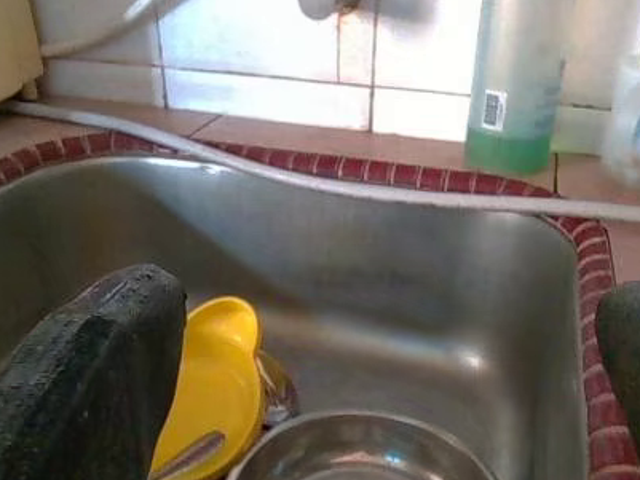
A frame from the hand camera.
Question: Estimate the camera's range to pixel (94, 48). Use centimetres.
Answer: 57.0cm, roughly.

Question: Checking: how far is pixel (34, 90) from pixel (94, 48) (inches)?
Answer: Roughly 2.8in in a straight line.

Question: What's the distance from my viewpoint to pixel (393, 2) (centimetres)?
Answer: About 48.4cm.

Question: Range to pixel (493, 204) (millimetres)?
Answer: 419mm, roughly.

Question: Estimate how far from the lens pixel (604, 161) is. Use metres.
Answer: 0.449m or so.

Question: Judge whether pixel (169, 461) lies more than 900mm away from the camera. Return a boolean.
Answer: false

